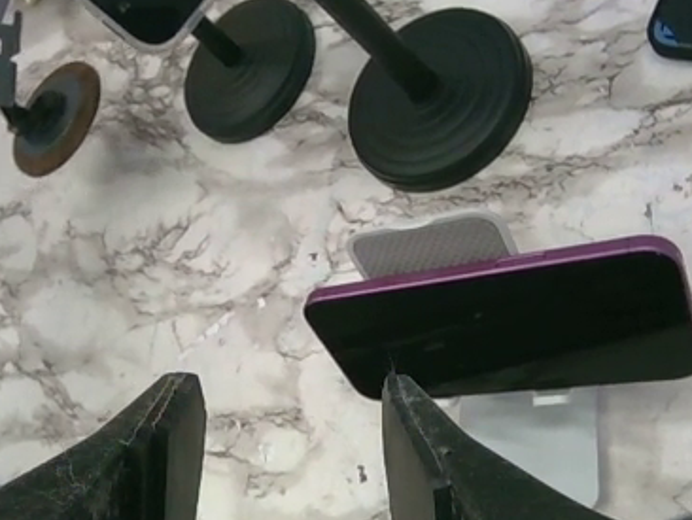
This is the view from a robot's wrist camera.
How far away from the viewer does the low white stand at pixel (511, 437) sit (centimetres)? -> Approx. 35.1cm
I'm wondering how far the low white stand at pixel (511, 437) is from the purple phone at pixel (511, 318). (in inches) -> Approx. 3.7in
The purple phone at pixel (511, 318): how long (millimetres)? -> Approx. 144mm
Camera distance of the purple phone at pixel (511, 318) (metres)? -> Approx. 0.280m
